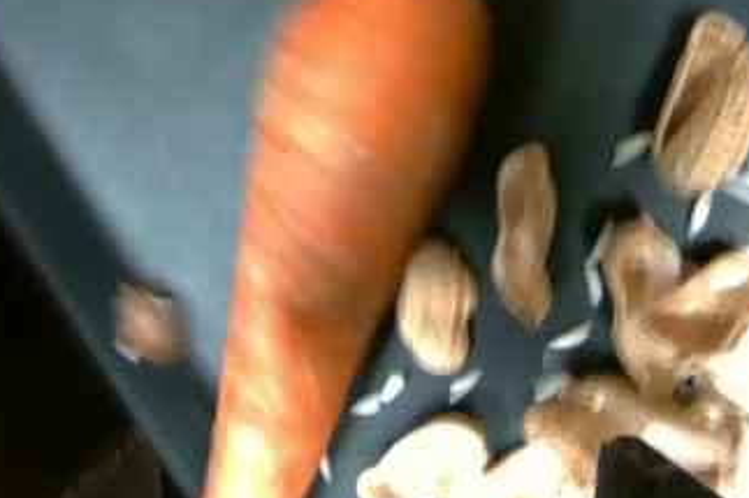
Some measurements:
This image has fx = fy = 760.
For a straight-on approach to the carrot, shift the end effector 0.1 cm to the right and 4.4 cm up.
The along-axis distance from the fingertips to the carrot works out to 3.4 cm.
